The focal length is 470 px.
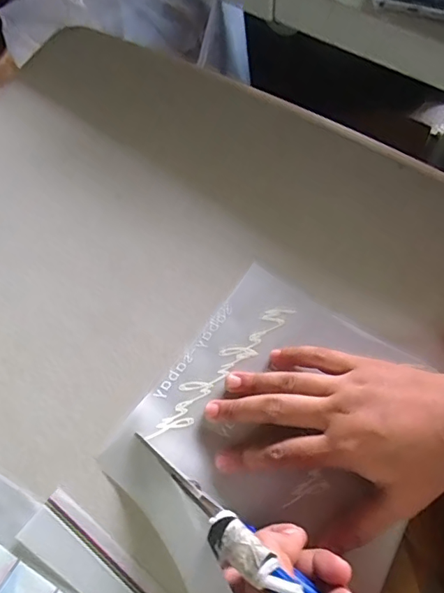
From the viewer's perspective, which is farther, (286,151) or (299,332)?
(286,151)

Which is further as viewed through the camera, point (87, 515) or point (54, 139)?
point (54, 139)

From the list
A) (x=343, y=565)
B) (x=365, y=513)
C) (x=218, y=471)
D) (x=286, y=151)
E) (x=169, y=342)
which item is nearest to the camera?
(x=343, y=565)

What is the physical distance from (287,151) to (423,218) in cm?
12.5

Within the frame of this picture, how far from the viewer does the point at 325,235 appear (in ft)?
1.21

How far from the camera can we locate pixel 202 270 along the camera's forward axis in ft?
1.22

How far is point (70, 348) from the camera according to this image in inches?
14.08

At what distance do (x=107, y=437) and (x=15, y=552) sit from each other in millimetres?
88

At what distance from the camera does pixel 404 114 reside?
0.69m

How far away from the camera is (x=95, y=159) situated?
41.9 centimetres

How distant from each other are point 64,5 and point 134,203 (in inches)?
15.09

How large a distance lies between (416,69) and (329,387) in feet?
0.82

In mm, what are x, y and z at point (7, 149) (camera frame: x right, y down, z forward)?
(-177, -121, 429)

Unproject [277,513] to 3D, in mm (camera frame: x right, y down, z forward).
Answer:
(37, 143, 302)

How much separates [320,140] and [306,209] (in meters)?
0.07

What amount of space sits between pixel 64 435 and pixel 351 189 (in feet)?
0.94

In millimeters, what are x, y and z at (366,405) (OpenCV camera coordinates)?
(90, 68, 282)

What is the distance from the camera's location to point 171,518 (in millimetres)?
285

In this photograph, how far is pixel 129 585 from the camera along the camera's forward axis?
0.29 metres

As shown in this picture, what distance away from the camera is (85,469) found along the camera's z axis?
32.5 cm

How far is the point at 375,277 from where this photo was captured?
1.156 ft

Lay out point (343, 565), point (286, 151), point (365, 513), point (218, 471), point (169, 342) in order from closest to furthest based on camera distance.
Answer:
point (343, 565) < point (365, 513) < point (218, 471) < point (169, 342) < point (286, 151)
